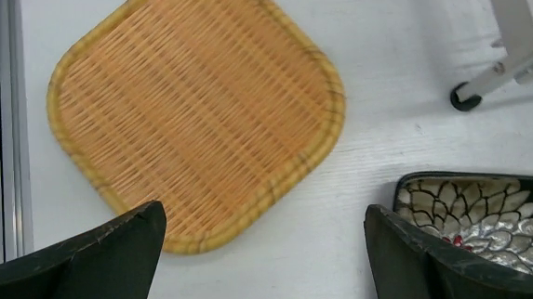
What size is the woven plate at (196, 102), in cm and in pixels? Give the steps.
True span ≈ 20.0 cm
Edges: (99, 189), (291, 21)
Span in the image = √((291 - 99)² + (189 - 21)²) = 255 px
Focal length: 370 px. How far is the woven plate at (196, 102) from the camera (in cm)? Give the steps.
Depth = focal length × true span / span in the image = 370 × 20.0 / 255 = 29.0 cm
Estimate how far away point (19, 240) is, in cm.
29.7
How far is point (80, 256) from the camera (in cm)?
8.9
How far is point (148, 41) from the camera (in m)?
0.30
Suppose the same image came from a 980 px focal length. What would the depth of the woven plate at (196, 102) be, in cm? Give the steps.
Depth = focal length × true span / span in the image = 980 × 20.0 / 255 = 76.9 cm
